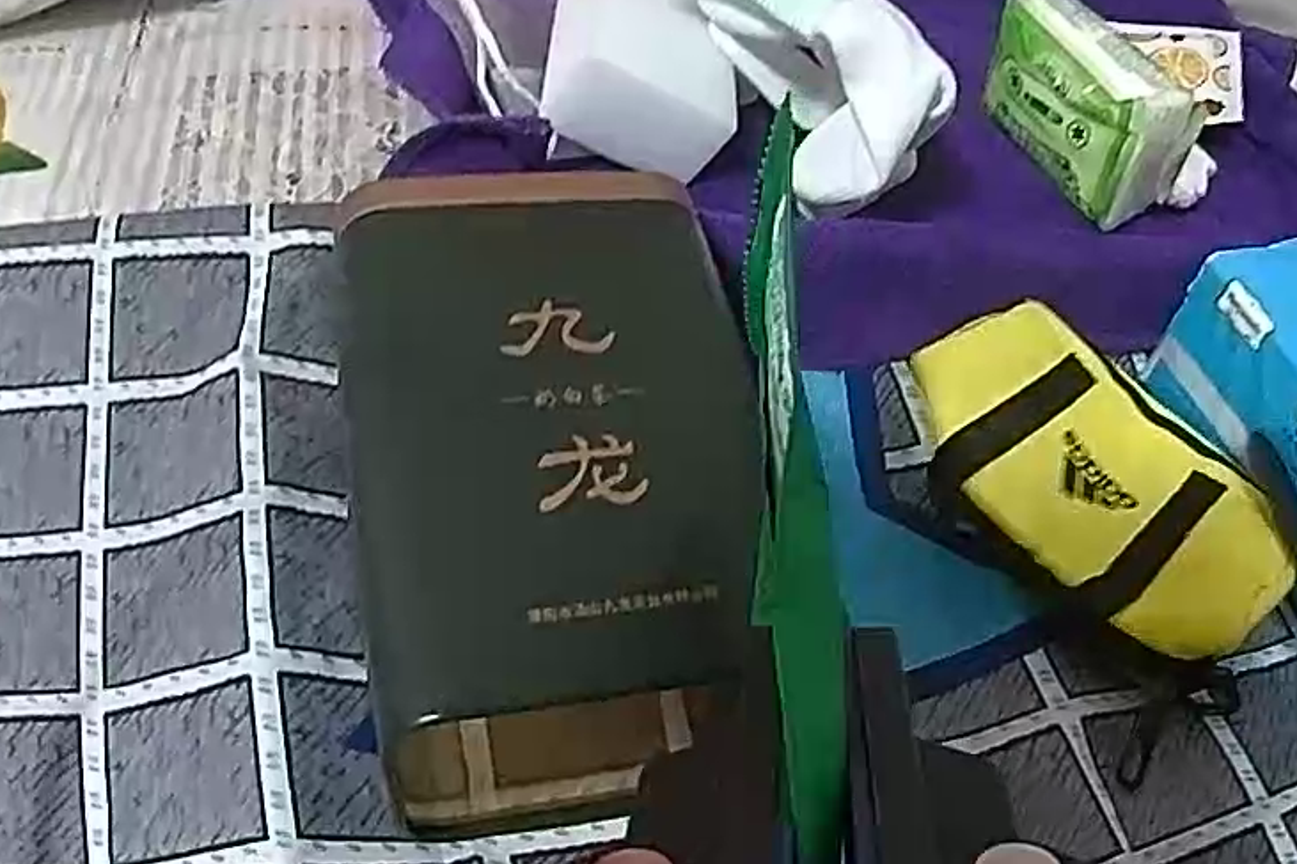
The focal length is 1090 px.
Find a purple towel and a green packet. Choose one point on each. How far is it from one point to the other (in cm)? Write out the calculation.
Purple towel: pixel (971, 235), depth: about 28.8 cm
Green packet: pixel (1090, 107), depth: about 33.8 cm
Difference across the image: about 6.9 cm
Depth difference = 33.8 - 28.8 = 5.0 cm
Distance = sqrt(difference across the image^2 + depth difference^2) = sqrt(6.9^2 + 5.0^2) = 8.5 cm
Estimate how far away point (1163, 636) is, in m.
0.24
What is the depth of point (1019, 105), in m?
0.37
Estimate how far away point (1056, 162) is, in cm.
36.3
